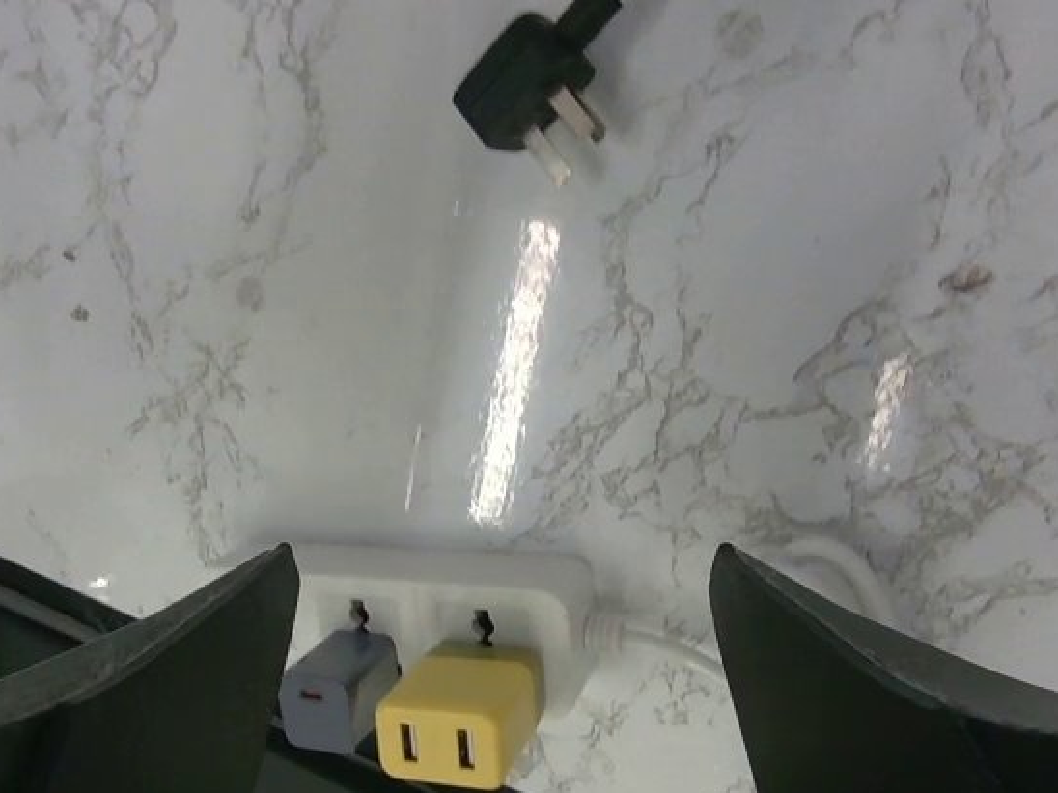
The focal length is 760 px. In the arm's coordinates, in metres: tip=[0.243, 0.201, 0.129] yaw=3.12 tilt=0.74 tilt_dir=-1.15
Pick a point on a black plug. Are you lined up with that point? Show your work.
Black plug: pixel (533, 72)
Going straight down, the gripper lands at: (629, 456)
Offset right in the image ≈ -0.021 m
Offset up in the image ≈ 0.114 m
Image right, in the arm's axes = (cos(yaw), sin(yaw)) = (cos(3.12), sin(3.12)) = (-1.000, 0.022)
Image up, in the arm's axes = (-sin(yaw), cos(yaw)) = (-0.022, -1.000)
Move = offset right × image right + offset up × image up = -0.021 × (-1.000, 0.022) + 0.114 × (-0.022, -1.000) = (0.018, -0.114) m
New position = tip + move = (0.243, 0.201) + (0.018, -0.114) = (0.261, 0.087) m
Distance to move = √(0.018² + (-0.114)²) = 0.115 m
Lined up (within 0.02 m)? 0.115 ≥ 0.02, so no
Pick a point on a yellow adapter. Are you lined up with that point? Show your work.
Yellow adapter: pixel (460, 714)
Going straight down, the gripper lands at: (629, 456)
Offset right in the image ≈ -0.031 m
Offset up in the image ≈ -0.064 m
Image right, in the arm's axes = (cos(yaw), sin(yaw)) = (cos(3.12), sin(3.12)) = (-1.000, 0.022)
Image up, in the arm's axes = (-sin(yaw), cos(yaw)) = (-0.022, -1.000)
Move = offset right × image right + offset up × image up = -0.031 × (-1.000, 0.022) + (-0.064) × (-0.022, -1.000) = (0.032, 0.063) m
New position = tip + move = (0.243, 0.201) + (0.032, 0.063) = (0.275, 0.264) m
Distance to move = √(0.032² + 0.063²) = 0.071 m
Lined up (within 0.02 m)? 0.071 ≥ 0.02, so no
